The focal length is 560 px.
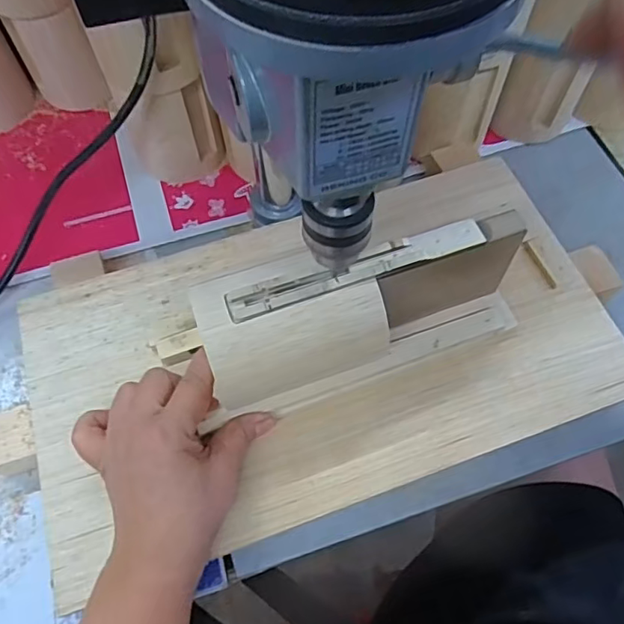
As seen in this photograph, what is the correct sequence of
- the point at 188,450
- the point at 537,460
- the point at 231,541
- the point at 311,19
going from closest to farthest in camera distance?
1. the point at 311,19
2. the point at 188,450
3. the point at 231,541
4. the point at 537,460

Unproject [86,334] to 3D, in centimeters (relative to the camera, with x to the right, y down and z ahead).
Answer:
(-15.6, 1.6, 38.6)

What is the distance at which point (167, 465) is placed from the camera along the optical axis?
0.283m

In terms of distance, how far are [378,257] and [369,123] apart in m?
0.129

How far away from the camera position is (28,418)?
36.6 centimetres

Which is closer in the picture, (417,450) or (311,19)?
(311,19)

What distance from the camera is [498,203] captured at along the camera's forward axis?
0.427 metres

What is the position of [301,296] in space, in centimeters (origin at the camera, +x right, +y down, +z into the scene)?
(-0.5, -0.8, 29.7)

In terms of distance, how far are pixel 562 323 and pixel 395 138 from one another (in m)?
0.244

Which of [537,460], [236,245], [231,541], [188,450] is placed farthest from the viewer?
[236,245]

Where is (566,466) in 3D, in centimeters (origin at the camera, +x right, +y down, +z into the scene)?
(20.7, 12.6, 45.4)

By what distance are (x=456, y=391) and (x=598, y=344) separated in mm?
106

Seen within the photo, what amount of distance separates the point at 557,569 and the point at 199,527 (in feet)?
0.910

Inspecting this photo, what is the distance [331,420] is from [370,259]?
10.8 cm

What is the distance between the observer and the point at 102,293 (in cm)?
40.2

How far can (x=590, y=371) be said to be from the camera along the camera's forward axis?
1.207 feet

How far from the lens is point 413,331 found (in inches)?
14.67

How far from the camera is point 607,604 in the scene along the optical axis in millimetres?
385

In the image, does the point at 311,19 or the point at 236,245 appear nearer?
the point at 311,19

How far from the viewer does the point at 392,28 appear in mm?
124

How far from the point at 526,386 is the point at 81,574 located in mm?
291

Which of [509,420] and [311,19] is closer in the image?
[311,19]

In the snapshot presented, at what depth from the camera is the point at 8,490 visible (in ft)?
1.210
